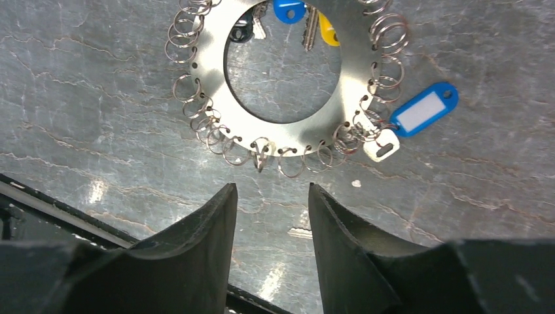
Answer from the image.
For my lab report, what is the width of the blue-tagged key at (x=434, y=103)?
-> 2.3 cm
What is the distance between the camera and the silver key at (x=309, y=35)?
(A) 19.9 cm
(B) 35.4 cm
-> A
